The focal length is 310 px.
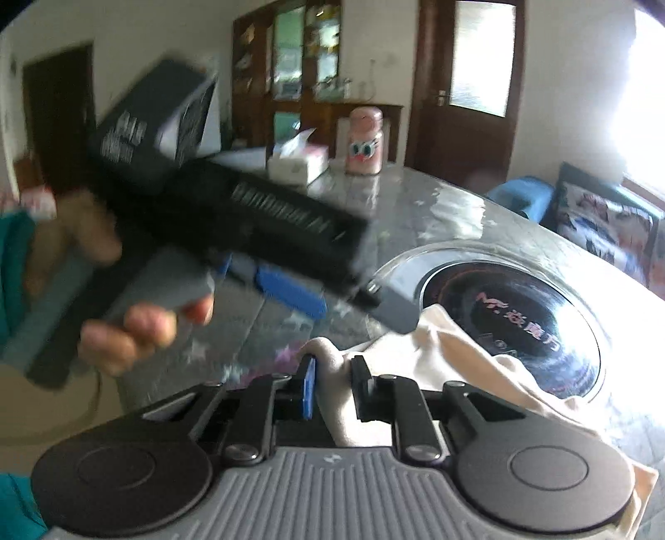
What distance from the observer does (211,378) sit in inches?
8.50

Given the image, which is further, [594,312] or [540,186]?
[540,186]

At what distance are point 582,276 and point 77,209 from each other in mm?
572

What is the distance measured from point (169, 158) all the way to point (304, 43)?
3.562m

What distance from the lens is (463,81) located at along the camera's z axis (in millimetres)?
1898

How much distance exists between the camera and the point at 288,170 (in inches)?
22.26

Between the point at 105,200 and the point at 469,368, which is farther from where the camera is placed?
the point at 469,368

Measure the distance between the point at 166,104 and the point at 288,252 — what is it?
9.0cm

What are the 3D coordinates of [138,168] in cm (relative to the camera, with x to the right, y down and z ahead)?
(-7.9, -4.9, 10.1)

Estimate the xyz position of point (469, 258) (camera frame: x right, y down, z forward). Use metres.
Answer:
(0.184, -0.039, 0.384)

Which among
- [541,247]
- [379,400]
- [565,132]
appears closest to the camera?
[379,400]

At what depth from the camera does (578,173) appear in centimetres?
125.7

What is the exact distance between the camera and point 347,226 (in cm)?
11.1

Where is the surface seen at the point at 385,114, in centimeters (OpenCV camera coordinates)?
(41.5, -134.1, 210.3)

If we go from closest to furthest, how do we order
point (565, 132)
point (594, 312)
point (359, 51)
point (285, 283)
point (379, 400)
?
point (379, 400), point (285, 283), point (594, 312), point (565, 132), point (359, 51)

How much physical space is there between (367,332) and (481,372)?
0.340 feet

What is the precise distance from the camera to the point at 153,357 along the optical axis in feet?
0.741

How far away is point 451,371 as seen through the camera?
0.675 feet

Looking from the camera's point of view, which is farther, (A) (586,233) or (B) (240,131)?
(B) (240,131)

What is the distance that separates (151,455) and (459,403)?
0.246 feet

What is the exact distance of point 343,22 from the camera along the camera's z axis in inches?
79.55

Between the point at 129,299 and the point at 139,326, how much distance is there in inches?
0.51

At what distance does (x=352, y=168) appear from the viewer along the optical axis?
65.4 cm
